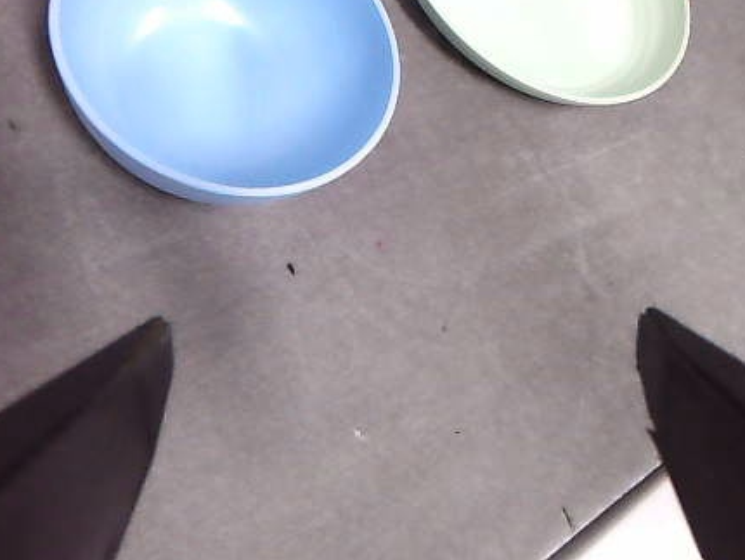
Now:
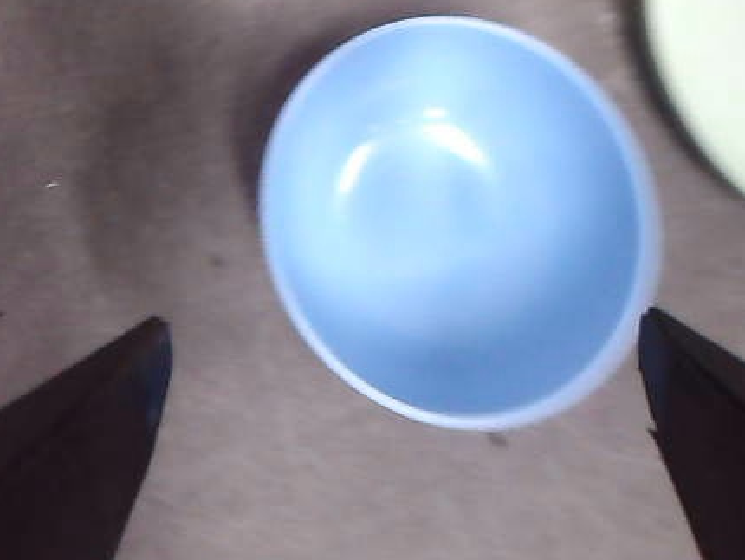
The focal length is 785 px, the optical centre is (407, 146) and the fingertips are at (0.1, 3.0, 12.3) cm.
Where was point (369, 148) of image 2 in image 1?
[150, 17]
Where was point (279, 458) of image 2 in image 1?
[84, 289]
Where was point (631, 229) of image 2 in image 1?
[385, 66]
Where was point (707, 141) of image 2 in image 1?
[450, 25]
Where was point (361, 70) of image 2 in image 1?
out of view
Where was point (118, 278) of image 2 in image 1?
out of view
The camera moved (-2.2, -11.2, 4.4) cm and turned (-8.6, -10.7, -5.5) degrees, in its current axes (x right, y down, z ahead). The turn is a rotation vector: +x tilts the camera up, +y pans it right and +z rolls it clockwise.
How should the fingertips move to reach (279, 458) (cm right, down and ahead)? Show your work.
In image 1: (84, 289)
Lens distortion: small
With the camera's turn undone = (84, 289) rotated by (8.6, 10.7, 5.5) degrees = (242, 142)
Shift in y = 142 − 458 = -316 px
Pixels from centre = 142 − 146 = -4 px
Depth = (focal length × move down − pixels from centre × move ahead) ÷ shift = (785 × (-11.2) − (-4) × 4.4) ÷ (-316) = (-8792 − (-17.6)) ÷ (-316) = -8774.4 ÷ (-316) = 27.8 cm
Right of the camera = (x − centre x) × depth ÷ focal length = (279 − 407) × 27.8 ÷ 785 = -4.5 cm
Down from the camera = (y − centre y) × depth ÷ focal length = (458 − 146) × 27.8 ÷ 785 = 11.0 cm
Offset = (right, down, depth) − fingertips = (-4.5, 11.0, 27.8) − (0.1, 3.0, 12.3) = (-4.6, 8.0, 15.5) cm
Between the fingers? no
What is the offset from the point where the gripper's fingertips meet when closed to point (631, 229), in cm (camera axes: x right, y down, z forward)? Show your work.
In image 1: (385, 66)
Lens distortion: small
With the camera's turn undone = (385, 66) rotated by (8.6, 10.7, 5.5) degrees = (548, -53)
Shift in y = -53 − 229 = -282 px
Pixels from centre = -53 − 146 = -199 px
Depth = (focal length × move down − pixels from centre × move ahead) ÷ shift = (785 × (-11.2) − (-199) × 4.4) ÷ (-282) = (-8792 − (-875.6)) ÷ (-282) = -7916.4 ÷ (-282) = 28.1 cm
Right of the camera = (x − centre x) × depth ÷ focal length = (631 − 407) × 28.1 ÷ 785 = 8.0 cm
Down from the camera = (y − centre y) × depth ÷ focal length = (229 − 146) × 28.1 ÷ 785 = 3.0 cm
Offset = (right, down, depth) − fingertips = (8.0, 3.0, 28.1) − (0.1, 3.0, 12.3) = (7.9, 0.0, 15.8) cm
Between the fingers? no
